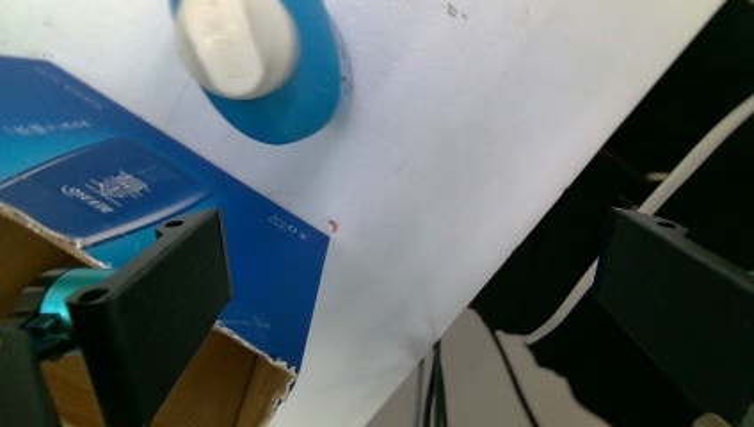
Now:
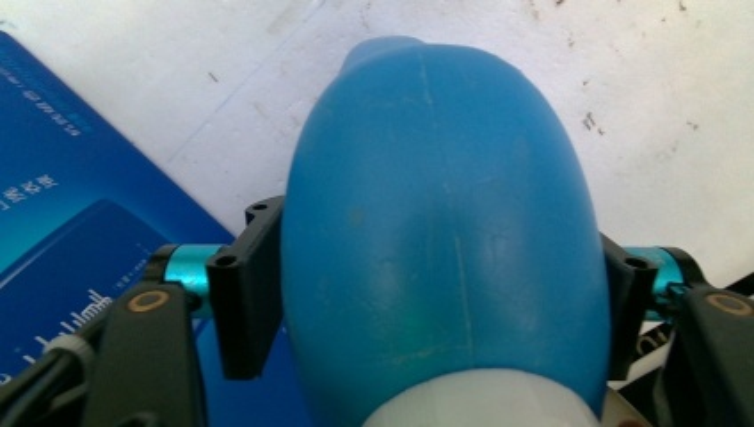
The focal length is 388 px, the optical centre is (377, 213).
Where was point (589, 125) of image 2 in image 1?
[453, 13]
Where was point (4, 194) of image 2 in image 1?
[61, 124]
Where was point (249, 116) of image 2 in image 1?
hidden
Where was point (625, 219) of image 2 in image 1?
[515, 80]
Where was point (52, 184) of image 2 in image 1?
[88, 125]
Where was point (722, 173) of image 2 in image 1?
[575, 21]
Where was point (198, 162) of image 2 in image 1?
[186, 120]
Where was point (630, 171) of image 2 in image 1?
[502, 40]
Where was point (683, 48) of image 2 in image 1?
out of view
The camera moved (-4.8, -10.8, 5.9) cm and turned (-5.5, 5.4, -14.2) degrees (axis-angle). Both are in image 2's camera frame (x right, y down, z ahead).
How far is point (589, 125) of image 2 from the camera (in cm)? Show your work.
Same point in image 1: (453, 13)
Lens distortion: small
With the camera's turn undone = (453, 13) rotated by (5.5, -5.4, 14.2) degrees = (472, -10)
Shift in y = -10 - 125 = -135 px
Pixels from centre = -10 - 213 = -223 px
Depth = (focal length * move down - pixels from centre * move ahead) / shift = (388 * (-10.8) - (-223) * 5.9) / (-135) = (-4190.4 - (-1315.7)) / (-135) = -2874.7 / (-135) = 21.3 cm
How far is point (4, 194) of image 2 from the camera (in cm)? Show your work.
Same point in image 1: (61, 124)
Lens distortion: small
With the camera's turn undone = (61, 124) rotated by (5.5, -5.4, 14.2) degrees = (22, -16)
Shift in y = -16 - 194 = -210 px
Pixels from centre = -16 - 213 = -229 px
Depth = (focal length * move down - pixels from centre * move ahead) / shift = (388 * (-10.8) - (-229) * 5.9) / (-210) = (-4190.4 - (-1351.1)) / (-210) = -2839.3 / (-210) = 13.5 cm
